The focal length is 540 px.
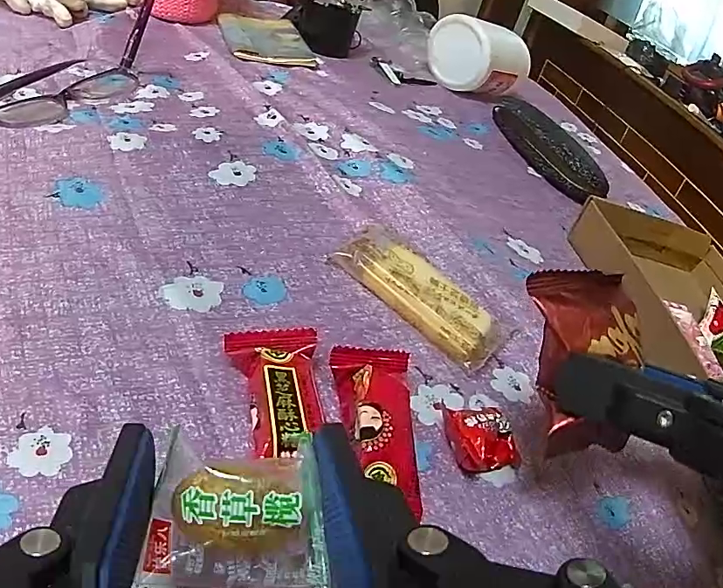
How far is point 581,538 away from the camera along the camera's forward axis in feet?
0.647

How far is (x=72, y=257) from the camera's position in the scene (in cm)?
20.2

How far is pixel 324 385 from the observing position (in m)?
0.206

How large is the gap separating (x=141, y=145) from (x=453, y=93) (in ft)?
1.257

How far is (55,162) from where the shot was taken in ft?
0.796

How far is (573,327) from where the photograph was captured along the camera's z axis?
167mm

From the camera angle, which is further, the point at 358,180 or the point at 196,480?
the point at 358,180

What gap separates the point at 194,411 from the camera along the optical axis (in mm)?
174

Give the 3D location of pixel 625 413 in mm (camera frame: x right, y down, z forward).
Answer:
(83, 35, 149)

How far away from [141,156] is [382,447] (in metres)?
0.201

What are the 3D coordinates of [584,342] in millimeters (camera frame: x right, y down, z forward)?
(74, 15, 166)

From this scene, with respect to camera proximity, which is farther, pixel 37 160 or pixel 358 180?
pixel 358 180

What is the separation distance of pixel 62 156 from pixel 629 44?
1.539 meters

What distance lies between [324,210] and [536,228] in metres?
0.174

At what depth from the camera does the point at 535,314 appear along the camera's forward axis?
0.292 meters

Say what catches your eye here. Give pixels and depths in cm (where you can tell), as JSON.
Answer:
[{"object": "yellow bar", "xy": [423, 297], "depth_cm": 25.6}, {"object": "clear-wrapped olive snack", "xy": [237, 510]}, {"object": "small red candy", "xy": [478, 434], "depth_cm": 19.9}]

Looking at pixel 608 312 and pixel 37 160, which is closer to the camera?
pixel 608 312

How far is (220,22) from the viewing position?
1.569ft
